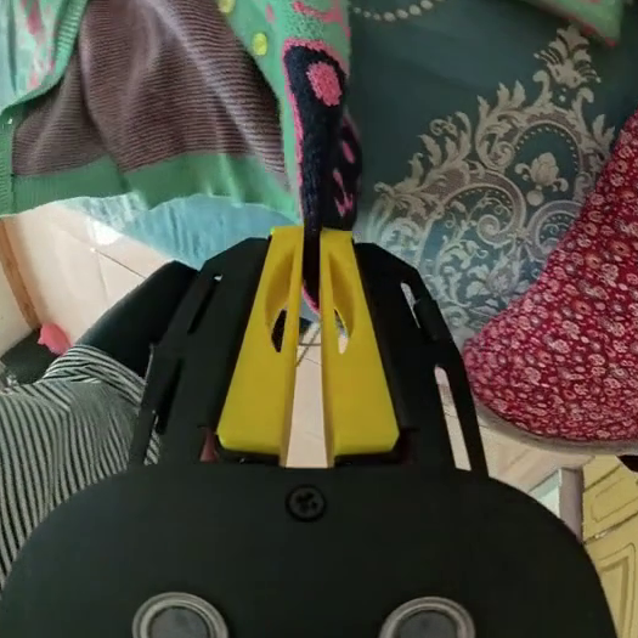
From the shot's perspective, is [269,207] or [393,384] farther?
[269,207]

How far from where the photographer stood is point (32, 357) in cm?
292.4

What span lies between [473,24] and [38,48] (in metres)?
0.707

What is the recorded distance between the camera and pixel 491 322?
1.229ft

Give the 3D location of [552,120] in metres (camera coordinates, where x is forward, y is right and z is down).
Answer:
(0.252, 0.238, -0.181)

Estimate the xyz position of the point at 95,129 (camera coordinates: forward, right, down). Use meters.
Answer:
(0.377, -0.333, -0.260)

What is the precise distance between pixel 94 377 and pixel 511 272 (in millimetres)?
589

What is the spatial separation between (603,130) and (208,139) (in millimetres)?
470

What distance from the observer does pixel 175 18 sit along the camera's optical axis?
244 mm

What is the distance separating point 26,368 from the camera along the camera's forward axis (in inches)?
113.54

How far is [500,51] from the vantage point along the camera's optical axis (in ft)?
0.751

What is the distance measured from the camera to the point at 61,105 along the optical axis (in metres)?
0.338

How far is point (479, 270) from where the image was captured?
388mm

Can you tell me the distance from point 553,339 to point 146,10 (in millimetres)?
611

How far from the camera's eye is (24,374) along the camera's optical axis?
2.870 m

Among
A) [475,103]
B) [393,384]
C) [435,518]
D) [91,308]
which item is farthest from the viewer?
[91,308]

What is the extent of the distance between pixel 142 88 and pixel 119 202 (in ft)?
0.809

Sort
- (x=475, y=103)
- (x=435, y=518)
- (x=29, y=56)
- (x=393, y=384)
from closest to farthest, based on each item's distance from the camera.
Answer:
(x=435, y=518) < (x=393, y=384) < (x=475, y=103) < (x=29, y=56)

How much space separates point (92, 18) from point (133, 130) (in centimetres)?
19.8

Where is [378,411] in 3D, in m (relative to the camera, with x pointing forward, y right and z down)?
(0.071, 0.012, 0.020)

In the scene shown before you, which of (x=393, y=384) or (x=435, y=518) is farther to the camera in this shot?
(x=393, y=384)

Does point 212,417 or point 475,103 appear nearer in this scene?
point 212,417

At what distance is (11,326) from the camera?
9.313 feet
